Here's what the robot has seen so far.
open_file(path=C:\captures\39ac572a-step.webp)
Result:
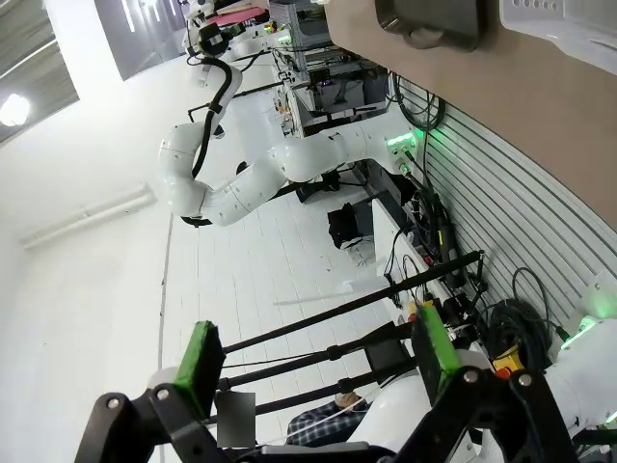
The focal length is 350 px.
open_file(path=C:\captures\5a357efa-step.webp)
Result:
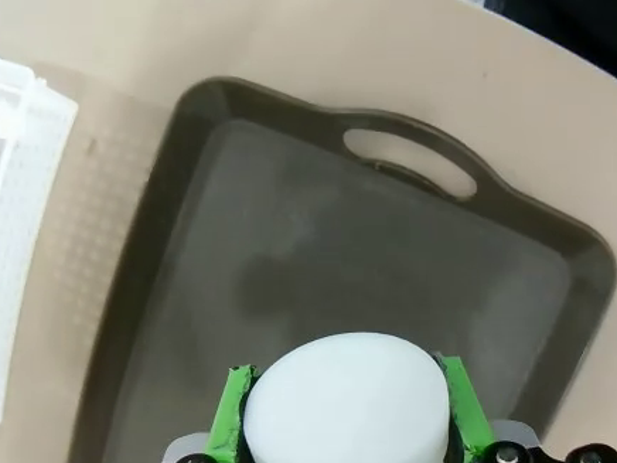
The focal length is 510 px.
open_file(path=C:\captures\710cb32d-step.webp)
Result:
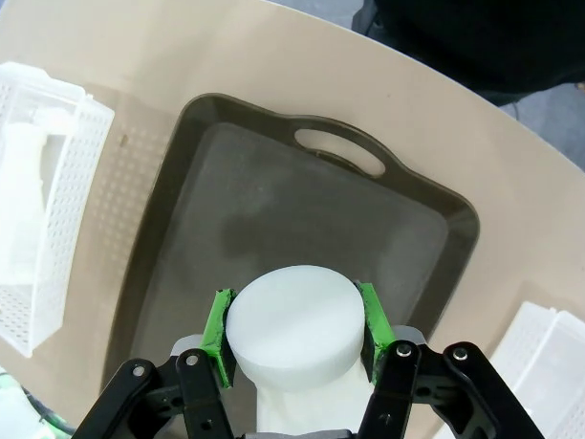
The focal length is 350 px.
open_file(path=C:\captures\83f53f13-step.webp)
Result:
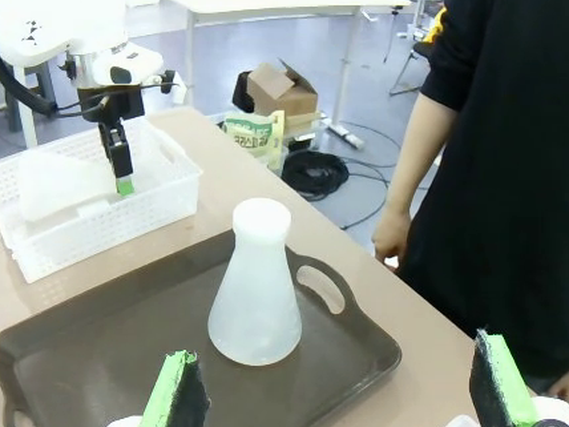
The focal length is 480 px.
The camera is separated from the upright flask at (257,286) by 0.4m.
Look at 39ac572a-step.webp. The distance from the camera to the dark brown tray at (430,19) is 0.4m.
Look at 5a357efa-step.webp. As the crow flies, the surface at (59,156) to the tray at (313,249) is 0.2m.
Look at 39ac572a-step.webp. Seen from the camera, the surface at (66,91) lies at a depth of 4.0m.
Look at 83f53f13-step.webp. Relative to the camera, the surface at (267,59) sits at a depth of 3.9m.
